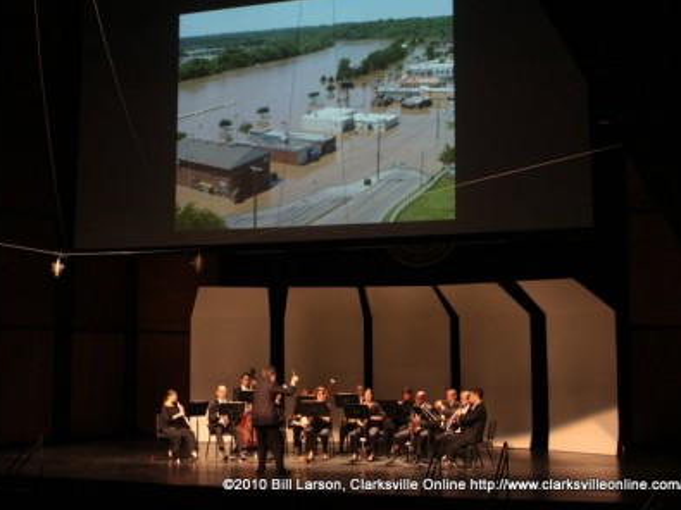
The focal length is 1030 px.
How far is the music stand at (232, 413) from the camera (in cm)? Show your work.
Edges: (218, 409), (244, 409)
Real size ≈ 30.5 cm
Size in pixels = 244 - 218 = 26 px
Distance = focal length * real size / size in pixels = 1030 * 30.5 / 26 = 1208.3 cm
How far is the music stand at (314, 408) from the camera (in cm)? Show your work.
Edges: (294, 408), (329, 409)
Real size ≈ 40.0 cm
Size in pixels = sqrt((329 - 294)^2 + (409 - 408)^2) = 35 px
Distance = focal length * real size / size in pixels = 1030 * 40.0 / 35 = 1177.1 cm
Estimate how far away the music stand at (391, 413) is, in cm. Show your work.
Edges: (379, 405), (409, 405)
Real size ≈ 34.4 cm
Size in pixels = 409 - 379 = 30 px
Distance = focal length * real size / size in pixels = 1030 * 34.4 / 30 = 1181.1 cm
